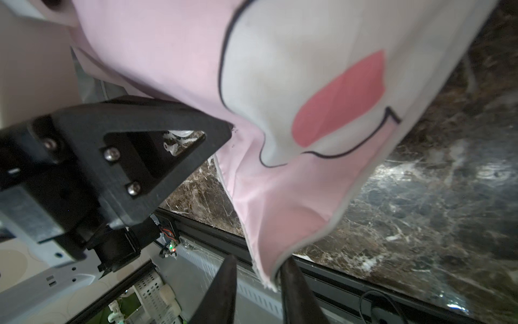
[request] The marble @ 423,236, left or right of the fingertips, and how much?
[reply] 4.8 in to the right.
